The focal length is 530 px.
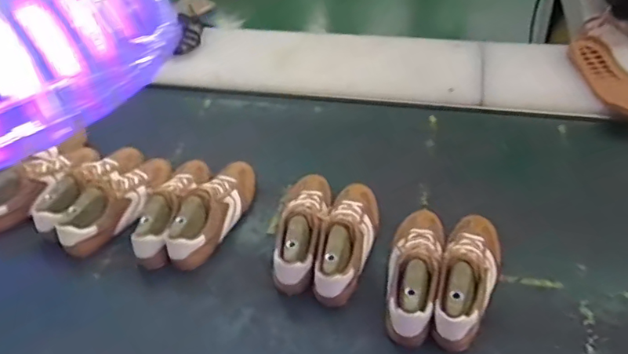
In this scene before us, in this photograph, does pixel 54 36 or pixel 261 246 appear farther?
pixel 261 246

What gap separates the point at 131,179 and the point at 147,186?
0.033 meters

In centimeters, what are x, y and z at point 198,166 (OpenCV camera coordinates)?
(-23.1, -2.1, 105.9)

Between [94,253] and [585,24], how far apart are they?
1378mm

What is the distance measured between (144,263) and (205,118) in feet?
1.521

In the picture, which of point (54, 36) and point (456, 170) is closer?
point (54, 36)

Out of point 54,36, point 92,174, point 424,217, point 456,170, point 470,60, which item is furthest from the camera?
point 470,60

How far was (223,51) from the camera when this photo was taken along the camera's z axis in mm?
1405

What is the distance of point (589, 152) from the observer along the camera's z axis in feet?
3.567

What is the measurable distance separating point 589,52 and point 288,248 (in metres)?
0.863

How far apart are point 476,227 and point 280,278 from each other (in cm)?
33.8

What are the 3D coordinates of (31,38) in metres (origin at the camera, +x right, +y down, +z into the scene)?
(-0.070, -0.035, 0.132)

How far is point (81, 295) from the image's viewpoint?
2.947 feet

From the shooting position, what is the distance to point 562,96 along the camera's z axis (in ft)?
3.781

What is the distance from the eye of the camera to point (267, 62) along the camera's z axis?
4.430 ft

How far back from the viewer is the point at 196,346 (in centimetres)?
80.1

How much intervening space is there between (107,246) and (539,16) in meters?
1.921

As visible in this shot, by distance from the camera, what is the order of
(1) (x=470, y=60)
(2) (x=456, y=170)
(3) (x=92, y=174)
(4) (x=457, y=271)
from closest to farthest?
(4) (x=457, y=271) < (3) (x=92, y=174) < (2) (x=456, y=170) < (1) (x=470, y=60)

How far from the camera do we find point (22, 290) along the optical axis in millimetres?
921

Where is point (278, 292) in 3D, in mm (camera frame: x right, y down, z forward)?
(-57, 187, 858)

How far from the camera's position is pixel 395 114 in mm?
1141

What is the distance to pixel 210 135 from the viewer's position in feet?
4.249

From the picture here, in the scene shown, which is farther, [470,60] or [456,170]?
[470,60]
